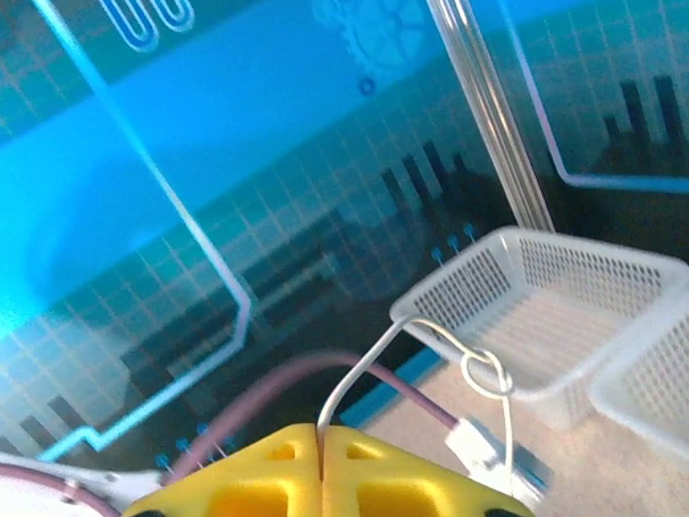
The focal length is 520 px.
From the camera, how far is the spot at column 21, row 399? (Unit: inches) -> Looking through the camera, the spot at column 21, row 399 is about 25in away.
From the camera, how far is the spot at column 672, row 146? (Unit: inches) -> Looking through the camera, the spot at column 672, row 146 is about 26in away.
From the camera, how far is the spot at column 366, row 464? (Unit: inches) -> Looking through the camera, the spot at column 366, row 464 is about 3in away.
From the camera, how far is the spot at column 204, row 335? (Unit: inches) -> Looking through the camera, the spot at column 204, row 335 is about 29in away.
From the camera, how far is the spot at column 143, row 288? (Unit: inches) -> Looking through the camera, the spot at column 143, row 288 is about 27in away.
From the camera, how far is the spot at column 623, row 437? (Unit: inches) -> Looking through the camera, the spot at column 623, row 437 is about 23in away.
